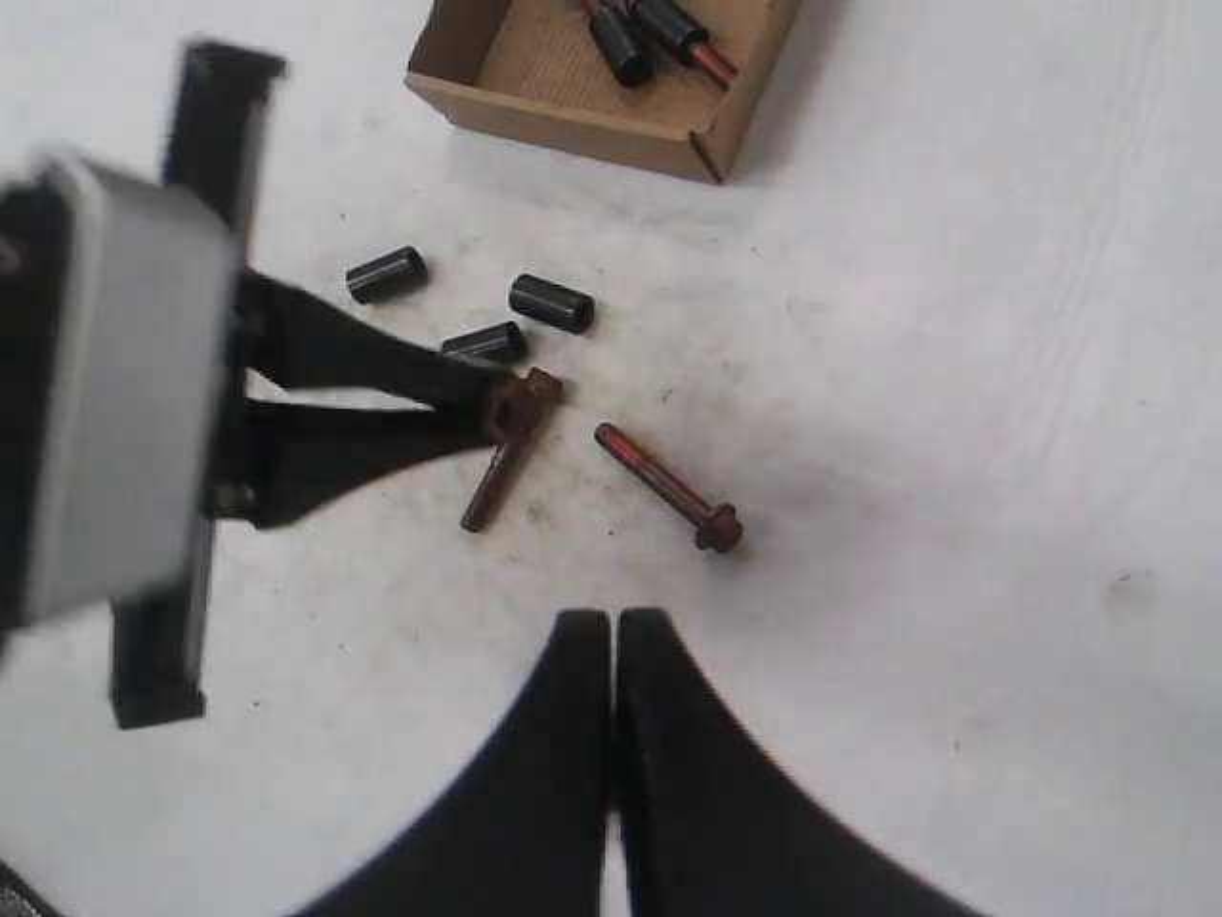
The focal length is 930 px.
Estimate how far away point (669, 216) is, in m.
0.40
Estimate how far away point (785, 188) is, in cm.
38.4
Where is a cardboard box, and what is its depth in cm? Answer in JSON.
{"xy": [575, 119], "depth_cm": 38.4}
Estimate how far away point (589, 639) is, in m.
0.10
